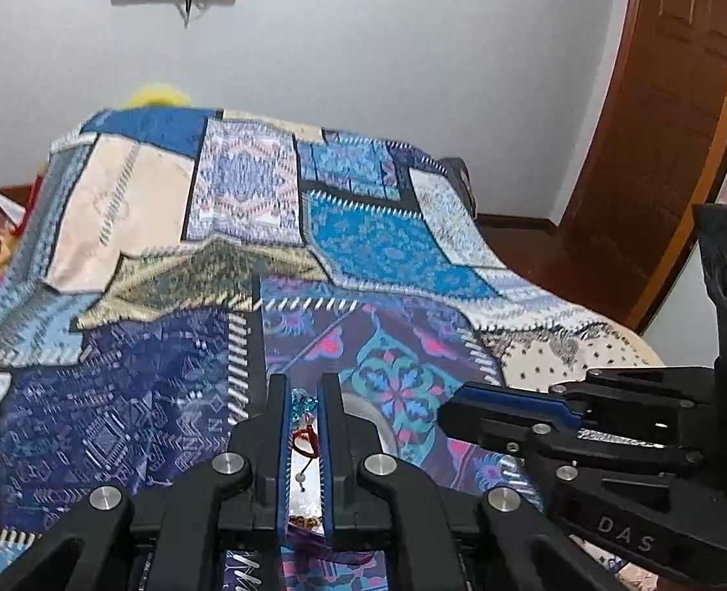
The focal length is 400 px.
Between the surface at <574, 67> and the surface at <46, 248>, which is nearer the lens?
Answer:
The surface at <46, 248>.
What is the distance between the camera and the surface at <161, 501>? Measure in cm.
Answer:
About 6.1 centimeters.
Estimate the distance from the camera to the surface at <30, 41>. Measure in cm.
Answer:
About 74.7 centimeters.
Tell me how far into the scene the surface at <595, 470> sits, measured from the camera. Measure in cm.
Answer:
About 8.9 centimeters.
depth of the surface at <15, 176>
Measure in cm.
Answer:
About 99.5 centimeters.
